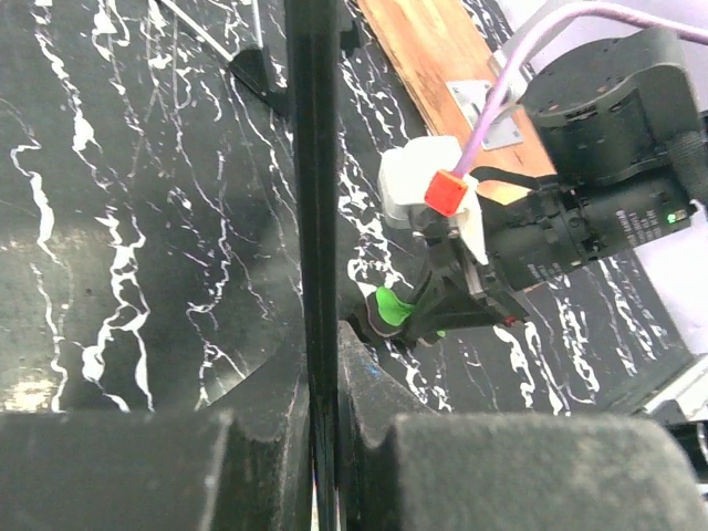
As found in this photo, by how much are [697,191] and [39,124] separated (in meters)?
0.39

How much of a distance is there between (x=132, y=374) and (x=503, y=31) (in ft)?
2.60

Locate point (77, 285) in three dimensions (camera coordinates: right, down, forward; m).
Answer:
(-0.169, 0.013, 0.283)

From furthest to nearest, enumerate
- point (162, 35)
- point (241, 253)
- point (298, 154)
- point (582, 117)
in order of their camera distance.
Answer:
point (162, 35) > point (241, 253) > point (582, 117) > point (298, 154)

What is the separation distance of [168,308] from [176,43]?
0.24 meters

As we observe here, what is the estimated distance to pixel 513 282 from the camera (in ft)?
1.02

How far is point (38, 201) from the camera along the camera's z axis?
289 mm

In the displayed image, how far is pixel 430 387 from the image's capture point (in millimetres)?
409

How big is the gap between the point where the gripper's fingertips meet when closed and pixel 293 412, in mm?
74

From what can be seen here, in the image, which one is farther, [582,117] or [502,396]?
[502,396]

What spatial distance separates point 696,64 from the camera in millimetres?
685

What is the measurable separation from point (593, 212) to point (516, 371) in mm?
244

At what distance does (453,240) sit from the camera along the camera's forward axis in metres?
0.30

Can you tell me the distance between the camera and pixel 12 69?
1.026 feet

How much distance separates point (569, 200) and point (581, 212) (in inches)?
0.47

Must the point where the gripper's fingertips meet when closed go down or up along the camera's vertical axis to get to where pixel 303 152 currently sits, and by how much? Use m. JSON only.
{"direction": "up", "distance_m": 0.033}

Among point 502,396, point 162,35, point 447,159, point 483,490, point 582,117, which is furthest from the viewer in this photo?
point 502,396

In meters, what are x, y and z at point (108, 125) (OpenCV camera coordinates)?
(-0.178, -0.101, 0.337)

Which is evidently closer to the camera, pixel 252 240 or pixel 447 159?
pixel 447 159

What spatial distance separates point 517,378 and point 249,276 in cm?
28.7

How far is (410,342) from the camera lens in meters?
0.41

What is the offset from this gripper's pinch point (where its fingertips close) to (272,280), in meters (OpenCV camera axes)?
(-0.053, -0.008, 0.215)

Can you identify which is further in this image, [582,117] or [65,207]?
[65,207]

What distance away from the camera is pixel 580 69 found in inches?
9.66

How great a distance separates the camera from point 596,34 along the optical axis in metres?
0.76

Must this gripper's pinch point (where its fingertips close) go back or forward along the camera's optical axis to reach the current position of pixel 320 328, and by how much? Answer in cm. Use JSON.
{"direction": "back", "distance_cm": 6.8}

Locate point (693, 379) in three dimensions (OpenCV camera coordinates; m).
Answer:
(0.471, 0.159, 0.679)
